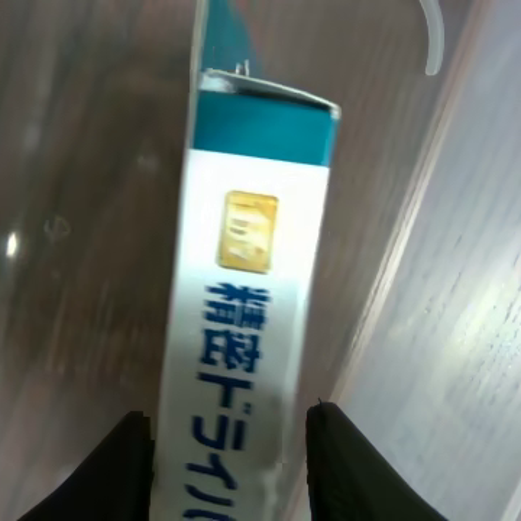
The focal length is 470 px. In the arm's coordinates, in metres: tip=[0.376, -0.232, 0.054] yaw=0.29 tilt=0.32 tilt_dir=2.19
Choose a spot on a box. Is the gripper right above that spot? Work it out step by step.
Box: pixel (251, 275)
Spot straight below the gripper: (235, 427)
Offset right in the picture ≈ 0.004 m
Offset up in the picture ≈ 0.033 m
Picture right, in the arm's axes = (cos(yaw), sin(yaw)) = (cos(0.29), sin(0.29)) = (0.958, 0.286)
Picture up, in the arm's axes = (-sin(yaw), cos(yaw)) = (-0.286, 0.958)
Move = offset right × picture right + offset up × picture up = 0.004 × (0.958, 0.286) + 0.033 × (-0.286, 0.958) = (-0.006, 0.033) m
Target = tip + move = (0.376, -0.232) + (-0.006, 0.033) = (0.370, -0.199) m
Length of the move = √((-0.006)² + 0.033²) = 0.034 m
Lined up (within 0.02 m)? 0.034 ≥ 0.02, so no
